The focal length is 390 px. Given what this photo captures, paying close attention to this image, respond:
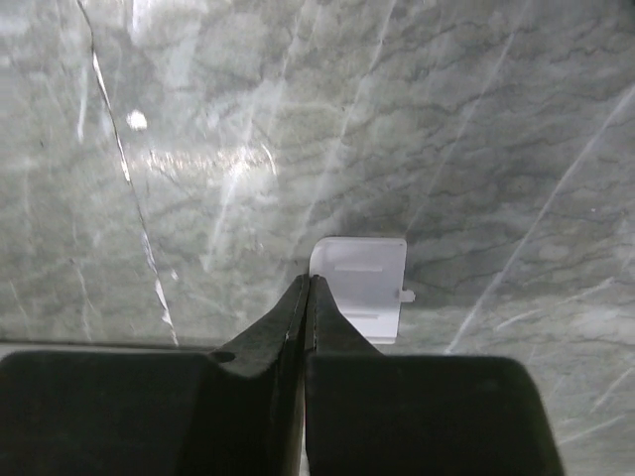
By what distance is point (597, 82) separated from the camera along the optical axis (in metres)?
0.113

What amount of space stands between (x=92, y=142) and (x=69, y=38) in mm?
32

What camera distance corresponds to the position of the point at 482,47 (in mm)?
111

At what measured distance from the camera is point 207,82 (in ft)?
0.397

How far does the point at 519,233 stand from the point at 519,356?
61mm

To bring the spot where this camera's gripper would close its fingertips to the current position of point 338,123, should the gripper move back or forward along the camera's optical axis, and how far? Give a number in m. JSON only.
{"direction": "back", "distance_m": 0.025}

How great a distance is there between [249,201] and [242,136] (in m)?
0.023

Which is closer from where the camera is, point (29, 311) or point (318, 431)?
point (318, 431)

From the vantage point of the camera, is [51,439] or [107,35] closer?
[51,439]

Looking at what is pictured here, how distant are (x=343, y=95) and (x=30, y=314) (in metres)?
0.168

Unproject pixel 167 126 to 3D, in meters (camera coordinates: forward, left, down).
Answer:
(0.129, 0.052, -0.036)

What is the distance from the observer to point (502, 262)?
0.473 feet

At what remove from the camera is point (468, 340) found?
0.163 m

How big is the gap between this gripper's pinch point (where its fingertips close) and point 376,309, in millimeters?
29

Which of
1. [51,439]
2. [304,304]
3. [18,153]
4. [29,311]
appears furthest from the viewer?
[29,311]

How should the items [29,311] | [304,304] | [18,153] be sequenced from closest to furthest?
[304,304] < [18,153] < [29,311]

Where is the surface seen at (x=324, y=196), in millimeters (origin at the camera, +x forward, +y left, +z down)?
(137, 0, -14)

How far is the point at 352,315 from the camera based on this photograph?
15.8 cm

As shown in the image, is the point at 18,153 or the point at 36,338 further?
the point at 36,338

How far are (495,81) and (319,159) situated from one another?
0.191 feet

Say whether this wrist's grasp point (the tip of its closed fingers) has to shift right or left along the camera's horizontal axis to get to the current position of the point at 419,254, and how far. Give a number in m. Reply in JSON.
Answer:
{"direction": "right", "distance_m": 0.040}

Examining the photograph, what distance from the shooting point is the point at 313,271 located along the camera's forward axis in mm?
150

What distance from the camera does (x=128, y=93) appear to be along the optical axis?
12.4 cm

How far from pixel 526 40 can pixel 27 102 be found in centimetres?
15.7

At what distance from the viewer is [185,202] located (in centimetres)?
14.1

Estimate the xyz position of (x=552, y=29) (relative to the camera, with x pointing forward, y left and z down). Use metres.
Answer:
(0.108, -0.063, -0.058)

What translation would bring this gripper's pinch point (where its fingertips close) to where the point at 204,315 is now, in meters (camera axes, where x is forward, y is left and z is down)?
(0.018, 0.046, 0.016)
